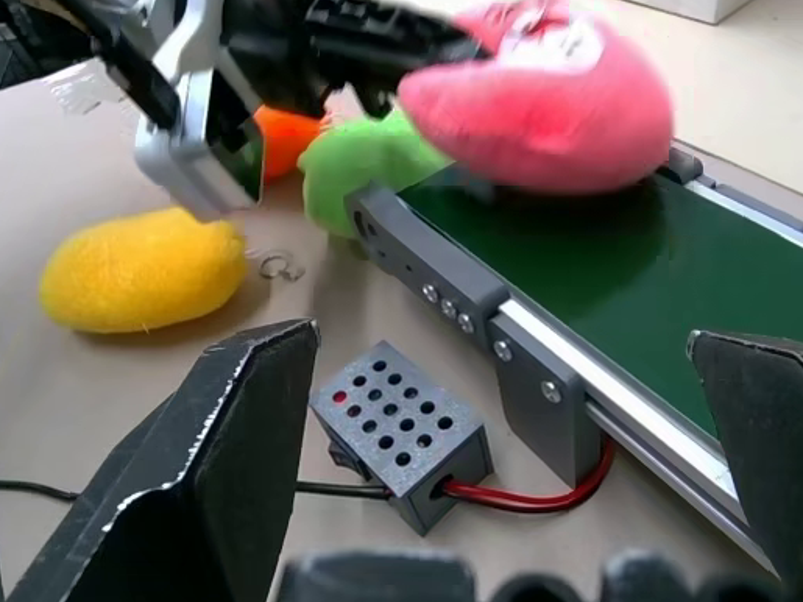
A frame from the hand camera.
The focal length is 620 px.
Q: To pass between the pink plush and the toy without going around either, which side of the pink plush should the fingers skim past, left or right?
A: Left.
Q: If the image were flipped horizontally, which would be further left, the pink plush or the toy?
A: The pink plush.
